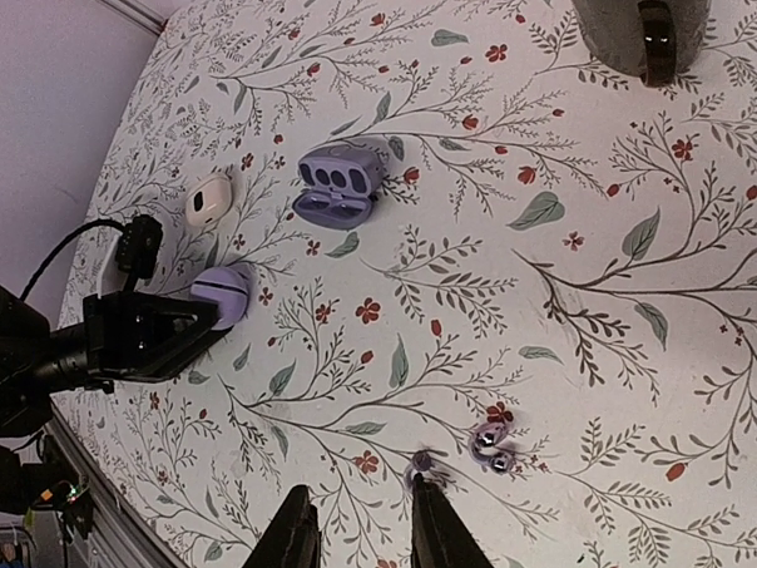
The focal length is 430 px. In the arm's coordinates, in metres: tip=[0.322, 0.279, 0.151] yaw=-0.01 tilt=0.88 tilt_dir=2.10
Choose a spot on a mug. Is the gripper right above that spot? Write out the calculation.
Mug: pixel (644, 29)
Spot straight below the gripper: (498, 443)
Gap right in the image ≈ 0.111 m
Gap up in the image ≈ 0.166 m
Image right, in the arm's axes = (cos(yaw), sin(yaw)) = (cos(-0.01), sin(-0.01)) = (1.000, -0.010)
Image up, in the arm's axes = (-sin(yaw), cos(yaw)) = (0.010, 1.000)
Move = gap right × image right + gap up × image up = 0.111 × (1.000, -0.010) + 0.166 × (0.010, 1.000) = (0.113, 0.165) m
New position = tip + move = (0.322, 0.279) + (0.113, 0.165) = (0.435, 0.444) m
Distance to move = √(0.113² + 0.165²) = 0.200 m
Lined up (within 0.02 m)? 0.200 ≥ 0.02, so no
